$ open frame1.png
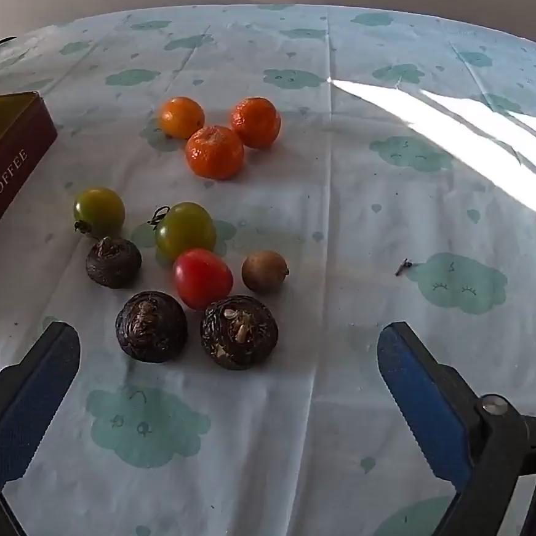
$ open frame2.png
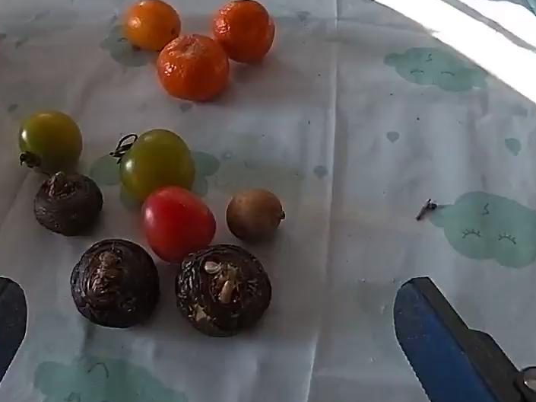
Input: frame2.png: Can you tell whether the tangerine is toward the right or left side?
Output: left
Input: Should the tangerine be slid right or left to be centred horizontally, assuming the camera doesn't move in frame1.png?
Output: right
